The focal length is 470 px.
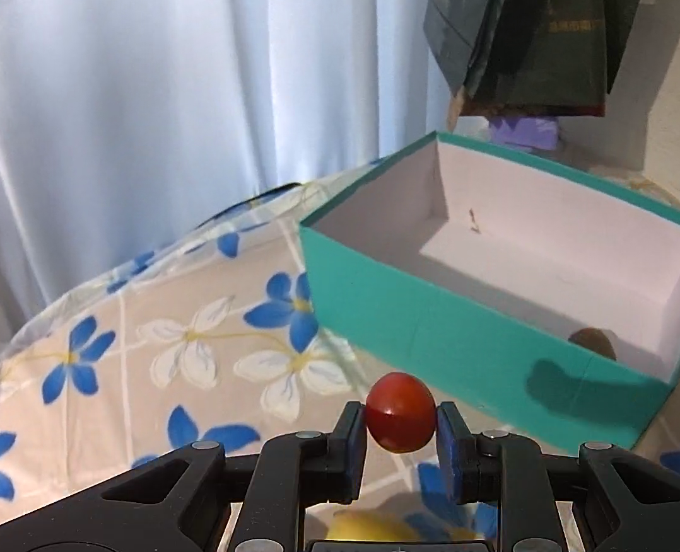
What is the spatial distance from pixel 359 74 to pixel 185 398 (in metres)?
0.44

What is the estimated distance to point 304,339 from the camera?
0.41 meters

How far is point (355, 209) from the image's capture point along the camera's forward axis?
41.4 centimetres

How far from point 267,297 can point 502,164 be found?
26.5cm

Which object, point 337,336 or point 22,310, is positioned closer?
point 337,336

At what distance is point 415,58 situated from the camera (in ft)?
1.99

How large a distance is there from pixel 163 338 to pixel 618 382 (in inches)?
15.28

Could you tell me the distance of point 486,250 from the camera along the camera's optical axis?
47.9 cm

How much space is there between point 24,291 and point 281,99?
40.3 cm

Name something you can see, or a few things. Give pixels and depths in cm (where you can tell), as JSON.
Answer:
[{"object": "teal box", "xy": [460, 319], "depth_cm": 29.0}, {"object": "brown fruit", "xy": [593, 339]}, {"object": "small red tomato", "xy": [400, 412], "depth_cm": 12.5}]

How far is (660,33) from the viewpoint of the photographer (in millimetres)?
433

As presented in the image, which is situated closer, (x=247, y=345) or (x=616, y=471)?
(x=616, y=471)

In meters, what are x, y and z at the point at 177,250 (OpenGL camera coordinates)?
(-0.193, 0.031, -0.537)

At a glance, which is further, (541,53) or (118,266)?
(118,266)

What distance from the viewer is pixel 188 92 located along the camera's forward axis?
50.0cm

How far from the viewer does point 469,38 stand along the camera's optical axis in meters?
0.40

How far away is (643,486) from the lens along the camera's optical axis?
0.222ft

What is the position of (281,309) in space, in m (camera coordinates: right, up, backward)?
(-0.056, -0.032, -0.447)
